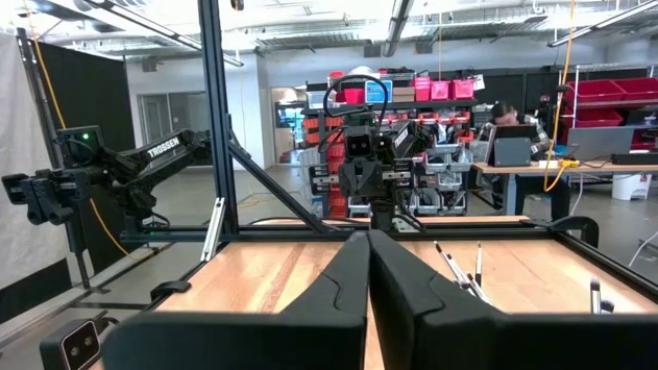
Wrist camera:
The spot at pixel <34, 93> and the spot at pixel <327, 272>: which of them is farther from the lens?
1: the spot at pixel <34, 93>
2: the spot at pixel <327, 272>
1
Need the closer of the spot at pixel <64, 191> and the spot at pixel <139, 153> to the camera.
1: the spot at pixel <64, 191>
2: the spot at pixel <139, 153>
1
Estimate how far from the lens the spot at pixel <40, 307> is.
1: 222.2 cm
2: 91.0 cm
3: 347.3 cm
4: 142.2 cm
1
does the spot at pixel <39, 264> exceed 100 cm in distance from the camera
1: No
2: Yes
2
Camera-to-spot at pixel <35, 193> range?
1: 56.4 cm
2: 11.6 cm
3: 33.3 cm
4: 19.6 cm
1
What is the Euclidean distance between the spot at pixel <64, 191> and the spot at pixel <34, 93>?
1: 221.1 cm
2: 112.3 cm
1
I'd like to know the distance between the spot at pixel <327, 272> and the spot at pixel <39, 264>.
1: 138.7 cm
2: 290.5 cm
2
